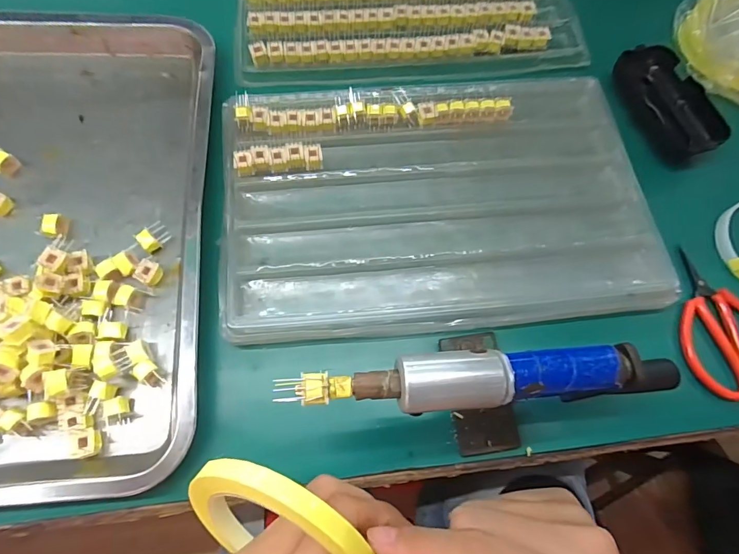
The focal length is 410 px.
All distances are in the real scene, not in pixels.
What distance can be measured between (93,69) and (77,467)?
0.330 meters

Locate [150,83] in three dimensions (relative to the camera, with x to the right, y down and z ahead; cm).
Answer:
(-19.5, -17.2, 36.7)

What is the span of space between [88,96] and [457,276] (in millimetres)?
350

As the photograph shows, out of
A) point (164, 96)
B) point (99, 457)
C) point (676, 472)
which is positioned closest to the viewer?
point (99, 457)

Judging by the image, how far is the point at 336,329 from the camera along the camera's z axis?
28.9cm

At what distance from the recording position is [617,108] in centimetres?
40.8

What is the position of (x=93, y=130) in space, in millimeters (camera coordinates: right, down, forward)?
(-235, -124, 346)

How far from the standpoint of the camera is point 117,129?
1.141 ft

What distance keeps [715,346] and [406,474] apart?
248mm

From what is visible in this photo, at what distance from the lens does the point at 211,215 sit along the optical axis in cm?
30.5

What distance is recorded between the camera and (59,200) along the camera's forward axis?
321 millimetres

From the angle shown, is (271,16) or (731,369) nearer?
(731,369)

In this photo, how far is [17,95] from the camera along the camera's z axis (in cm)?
34.7

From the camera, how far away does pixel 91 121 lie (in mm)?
349

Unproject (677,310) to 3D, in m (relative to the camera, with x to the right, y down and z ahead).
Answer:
(0.235, 0.026, 0.326)

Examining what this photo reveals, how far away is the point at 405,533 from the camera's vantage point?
17.4 centimetres

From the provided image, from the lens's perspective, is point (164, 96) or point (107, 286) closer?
point (107, 286)

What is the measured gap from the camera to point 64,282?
0.930 ft

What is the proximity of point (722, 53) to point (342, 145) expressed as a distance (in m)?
0.338

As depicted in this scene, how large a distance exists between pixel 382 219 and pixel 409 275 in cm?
5.0

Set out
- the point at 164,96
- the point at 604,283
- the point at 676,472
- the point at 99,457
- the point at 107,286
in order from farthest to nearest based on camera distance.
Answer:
the point at 676,472, the point at 164,96, the point at 604,283, the point at 107,286, the point at 99,457

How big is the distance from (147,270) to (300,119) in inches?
6.54

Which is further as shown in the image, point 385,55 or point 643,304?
point 385,55
